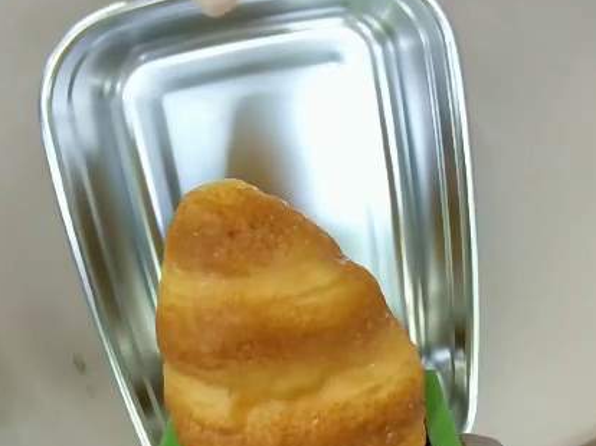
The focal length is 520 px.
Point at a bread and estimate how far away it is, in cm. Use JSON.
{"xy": [294, 374], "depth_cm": 9.5}
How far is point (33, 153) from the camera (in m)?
0.198
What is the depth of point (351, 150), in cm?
20.1
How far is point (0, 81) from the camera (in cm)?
18.5
